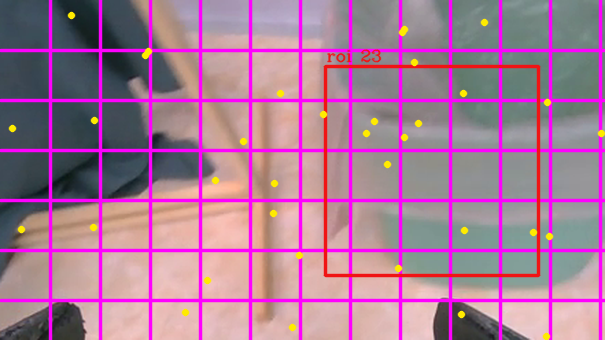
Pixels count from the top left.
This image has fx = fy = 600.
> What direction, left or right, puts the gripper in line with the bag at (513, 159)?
To bring the tool in line with the bag at (513, 159), nudge it right.
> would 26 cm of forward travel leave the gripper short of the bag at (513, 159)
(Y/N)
N
